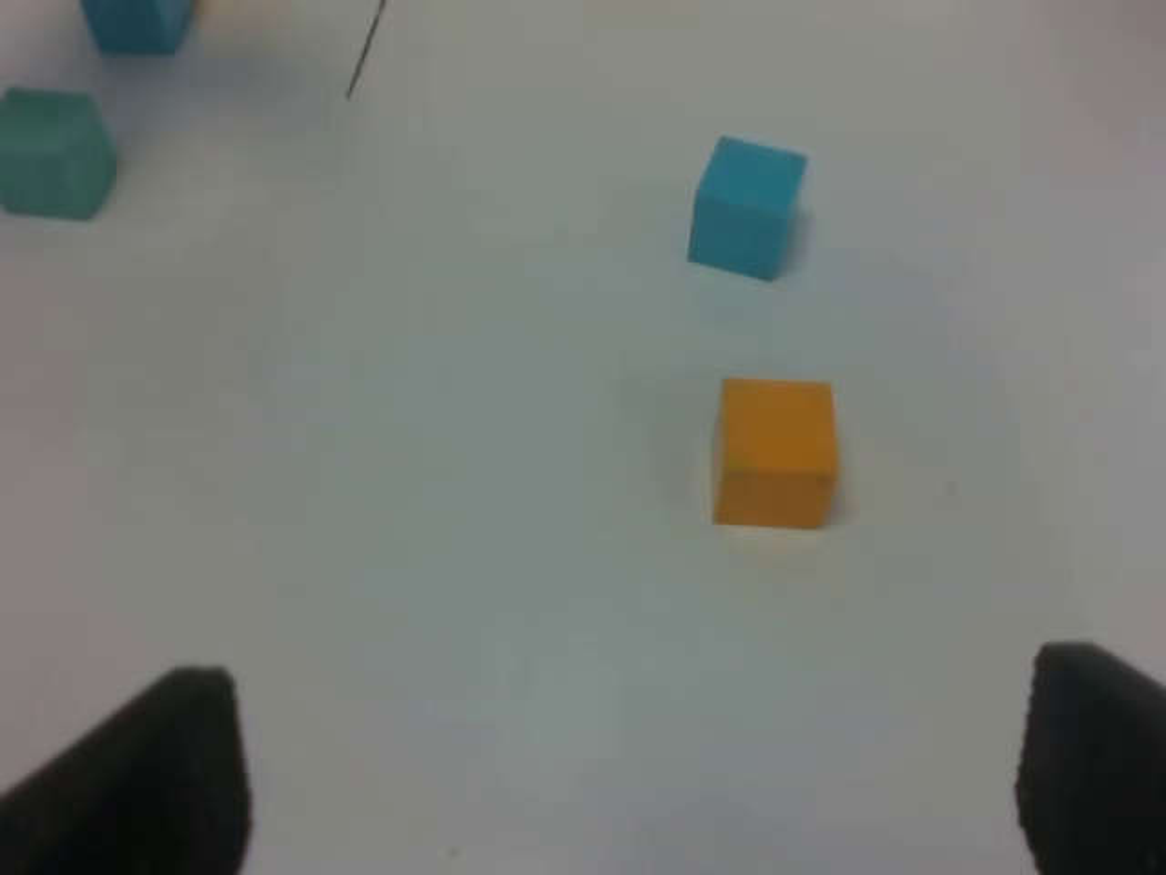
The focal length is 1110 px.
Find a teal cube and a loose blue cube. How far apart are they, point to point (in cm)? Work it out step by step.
Teal cube: at (53, 155), depth ~ 48.2 cm
Loose blue cube: at (749, 206), depth ~ 46.8 cm
Gap in the image plane ~ 29.9 cm
Depth gap = 48.2 - 46.8 = 1.4 cm
Straight-line distance = sqrt(gap in the image plane**2 + depth gap**2) = sqrt(29.9**2 + 1.4**2) = 29.9 cm
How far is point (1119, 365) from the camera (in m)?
0.47
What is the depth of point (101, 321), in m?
0.48
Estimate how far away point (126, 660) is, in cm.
38.1
